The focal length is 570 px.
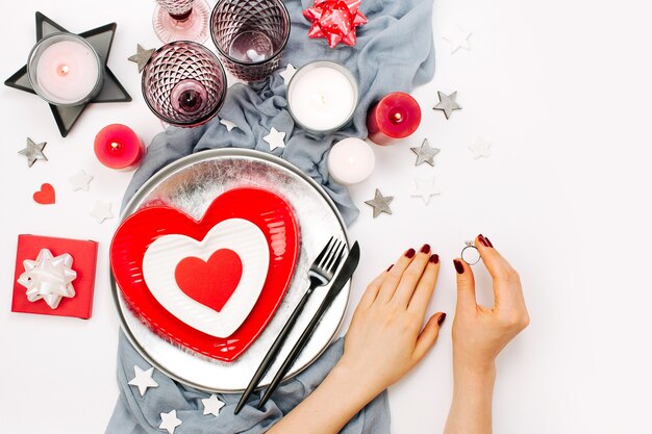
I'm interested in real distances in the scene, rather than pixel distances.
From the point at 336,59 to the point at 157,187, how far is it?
0.99 ft

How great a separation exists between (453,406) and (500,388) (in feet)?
0.26

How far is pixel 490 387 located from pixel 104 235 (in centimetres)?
56

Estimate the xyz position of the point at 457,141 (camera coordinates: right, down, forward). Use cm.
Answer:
(19, -11, 81)

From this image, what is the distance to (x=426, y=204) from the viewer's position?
0.80 m

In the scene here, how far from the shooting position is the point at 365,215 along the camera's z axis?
2.61 ft

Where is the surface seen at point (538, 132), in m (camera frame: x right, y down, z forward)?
(0.31, -0.12, 0.82)

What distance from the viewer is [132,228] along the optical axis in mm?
715

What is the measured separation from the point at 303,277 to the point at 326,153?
17 cm

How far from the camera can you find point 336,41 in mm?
772

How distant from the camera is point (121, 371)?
0.75 meters

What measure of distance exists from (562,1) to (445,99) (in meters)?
0.23

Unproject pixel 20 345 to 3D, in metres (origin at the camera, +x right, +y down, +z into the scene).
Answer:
(-0.42, 0.17, 0.78)

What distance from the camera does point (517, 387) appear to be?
0.79 m

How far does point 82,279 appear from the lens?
77cm

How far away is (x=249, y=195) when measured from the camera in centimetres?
73

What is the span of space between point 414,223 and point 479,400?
250 millimetres

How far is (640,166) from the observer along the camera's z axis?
83 cm
